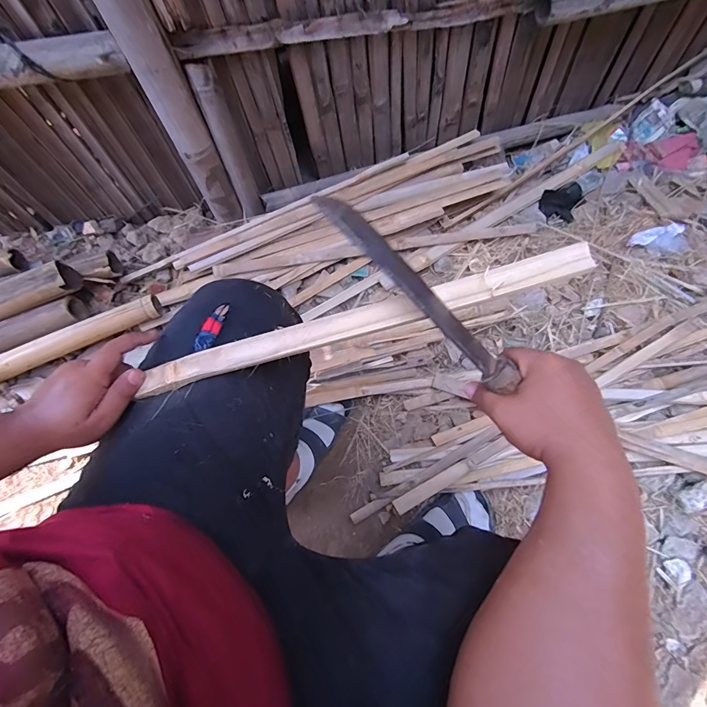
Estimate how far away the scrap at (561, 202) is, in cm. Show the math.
Edge pixels: (537, 202), (584, 202)
Actual size ≈ 11.5 cm
Size in the image = 584 - 537 = 47 px
Focal length ≈ 390 px
Depth = focal length * actual size / size in the image = 390 * 11.5 / 47 = 95.4 cm
